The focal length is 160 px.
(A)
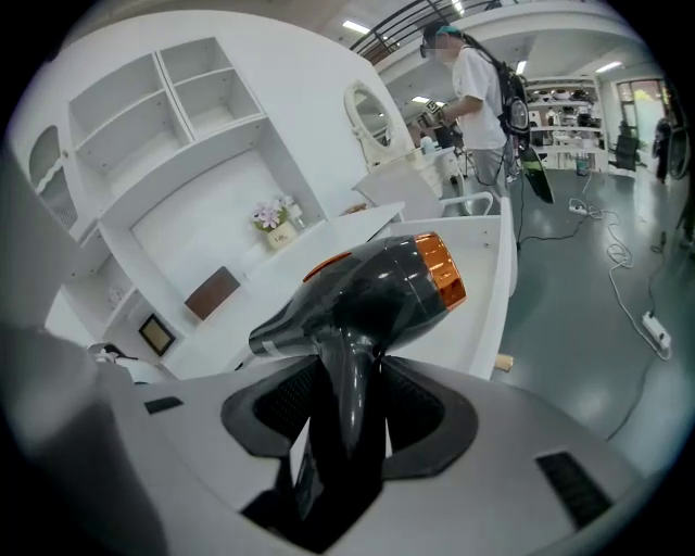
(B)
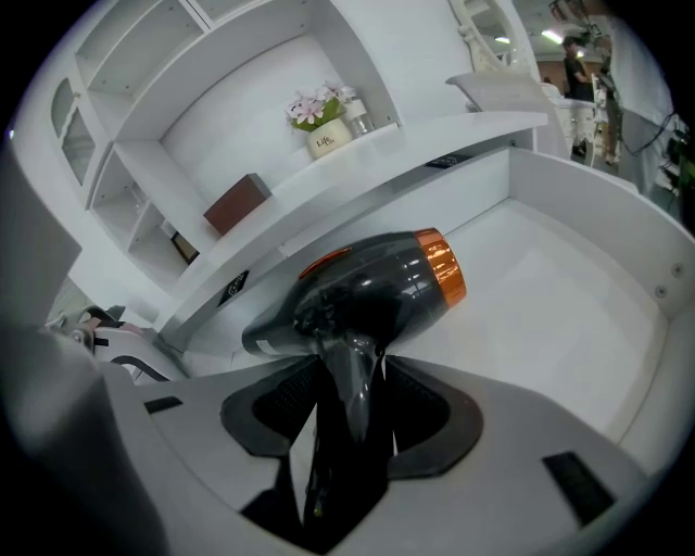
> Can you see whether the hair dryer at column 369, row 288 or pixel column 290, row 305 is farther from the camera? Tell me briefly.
Pixel column 290, row 305.
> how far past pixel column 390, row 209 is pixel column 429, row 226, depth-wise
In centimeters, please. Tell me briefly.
Just about 2.4 centimeters.
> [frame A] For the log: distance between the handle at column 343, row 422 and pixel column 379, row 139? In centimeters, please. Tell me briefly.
~169.2 centimeters
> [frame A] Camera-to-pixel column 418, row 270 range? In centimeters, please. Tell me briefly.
Approximately 9.4 centimeters.
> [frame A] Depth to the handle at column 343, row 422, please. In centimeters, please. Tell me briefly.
7.5 centimeters from the camera.
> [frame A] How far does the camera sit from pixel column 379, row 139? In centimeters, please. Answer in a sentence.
The depth is 116.0 centimeters.
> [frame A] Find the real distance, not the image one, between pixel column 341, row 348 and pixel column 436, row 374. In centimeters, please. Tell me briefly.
~5.7 centimeters
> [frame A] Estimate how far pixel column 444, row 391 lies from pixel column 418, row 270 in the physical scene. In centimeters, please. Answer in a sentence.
I'd say 6.5 centimeters.
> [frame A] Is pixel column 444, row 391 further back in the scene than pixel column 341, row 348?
No
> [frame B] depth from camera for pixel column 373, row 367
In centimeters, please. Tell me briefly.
8.5 centimeters from the camera.
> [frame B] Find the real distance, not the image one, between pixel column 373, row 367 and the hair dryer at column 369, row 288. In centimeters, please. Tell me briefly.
About 4.5 centimeters apart.
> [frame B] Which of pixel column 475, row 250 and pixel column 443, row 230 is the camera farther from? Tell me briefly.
Pixel column 443, row 230, by depth.
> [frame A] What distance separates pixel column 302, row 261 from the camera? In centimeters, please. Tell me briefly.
Depth: 42.1 centimeters.
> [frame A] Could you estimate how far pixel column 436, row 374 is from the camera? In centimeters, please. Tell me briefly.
Close to 7.1 centimeters.
